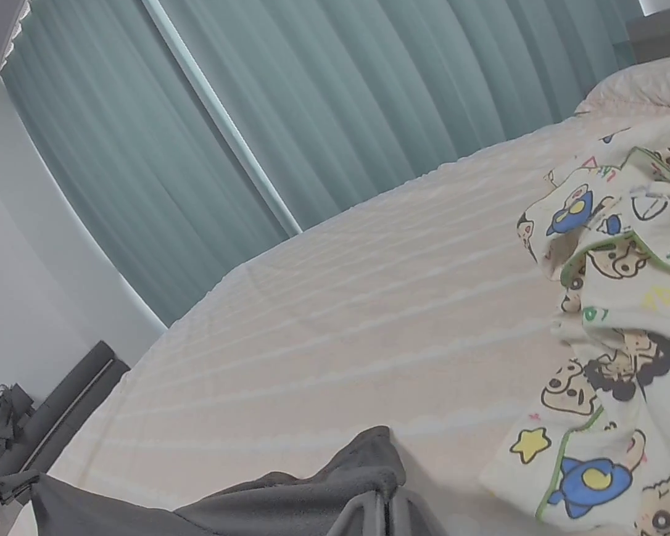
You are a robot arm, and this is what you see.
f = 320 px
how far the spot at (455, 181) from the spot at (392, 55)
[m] 0.781 m
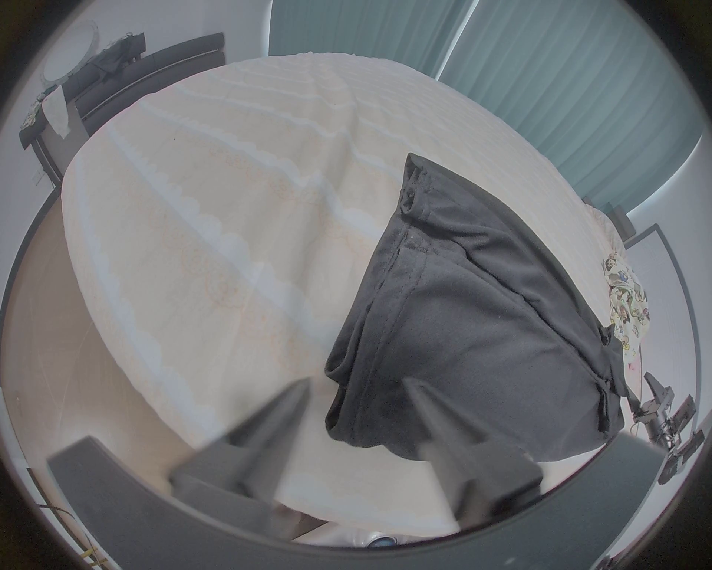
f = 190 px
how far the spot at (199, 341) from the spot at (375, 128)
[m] 0.274 m
